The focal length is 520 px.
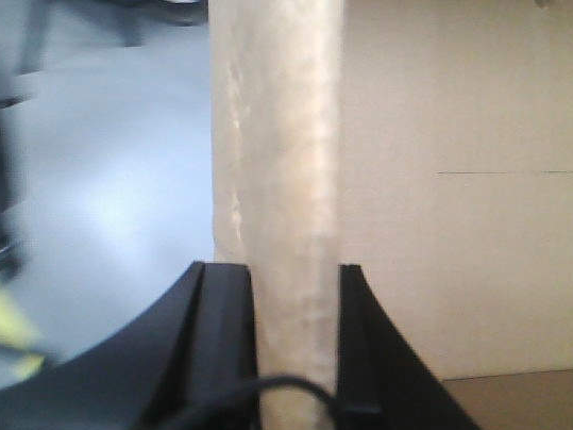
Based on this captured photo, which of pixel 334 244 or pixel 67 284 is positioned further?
pixel 67 284

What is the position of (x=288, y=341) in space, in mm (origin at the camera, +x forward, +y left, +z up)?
(91, 0, -21)

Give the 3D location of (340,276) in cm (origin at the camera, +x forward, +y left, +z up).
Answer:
(10.7, -1.1, -1.2)

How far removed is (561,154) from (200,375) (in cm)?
35.8

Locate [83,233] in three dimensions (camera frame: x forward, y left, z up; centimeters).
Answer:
(134.0, 52.3, -4.8)

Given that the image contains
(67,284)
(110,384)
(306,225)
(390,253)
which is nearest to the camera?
(110,384)

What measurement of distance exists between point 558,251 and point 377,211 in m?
0.134

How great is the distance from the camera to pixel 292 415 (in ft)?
0.286

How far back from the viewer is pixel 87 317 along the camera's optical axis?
1243 mm

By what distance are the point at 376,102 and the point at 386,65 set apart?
0.025 metres

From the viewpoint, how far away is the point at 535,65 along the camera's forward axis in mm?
364

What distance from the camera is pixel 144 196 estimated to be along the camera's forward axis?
57.81 inches

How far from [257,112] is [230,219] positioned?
0.131ft

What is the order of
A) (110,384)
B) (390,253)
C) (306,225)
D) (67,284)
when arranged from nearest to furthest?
(110,384) < (306,225) < (390,253) < (67,284)

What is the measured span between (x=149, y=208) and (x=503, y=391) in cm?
123.0

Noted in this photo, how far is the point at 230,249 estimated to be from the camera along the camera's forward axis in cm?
13.9

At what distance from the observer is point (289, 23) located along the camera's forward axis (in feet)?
0.296

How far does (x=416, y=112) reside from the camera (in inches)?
13.42

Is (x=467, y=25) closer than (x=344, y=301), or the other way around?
(x=344, y=301)

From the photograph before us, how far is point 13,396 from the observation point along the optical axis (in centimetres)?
6.3

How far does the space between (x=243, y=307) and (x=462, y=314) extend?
11.30 inches

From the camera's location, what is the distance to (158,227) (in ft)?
4.681

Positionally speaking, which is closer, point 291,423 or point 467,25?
point 291,423
